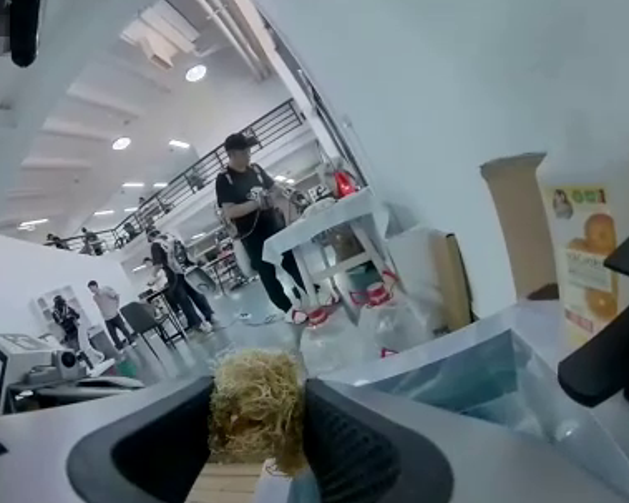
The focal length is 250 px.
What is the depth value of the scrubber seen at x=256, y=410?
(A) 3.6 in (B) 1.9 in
(A)

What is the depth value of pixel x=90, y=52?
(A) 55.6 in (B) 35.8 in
(B)

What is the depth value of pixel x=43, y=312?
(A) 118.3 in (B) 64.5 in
(A)

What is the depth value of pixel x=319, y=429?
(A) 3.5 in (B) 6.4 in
(A)

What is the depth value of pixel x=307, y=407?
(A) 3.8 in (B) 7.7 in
(A)

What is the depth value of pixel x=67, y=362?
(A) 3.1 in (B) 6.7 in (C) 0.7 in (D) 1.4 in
(B)

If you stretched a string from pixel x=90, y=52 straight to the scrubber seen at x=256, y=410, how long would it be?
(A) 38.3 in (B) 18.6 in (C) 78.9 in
(C)

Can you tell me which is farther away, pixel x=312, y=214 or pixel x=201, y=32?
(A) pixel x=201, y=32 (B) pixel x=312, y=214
(A)

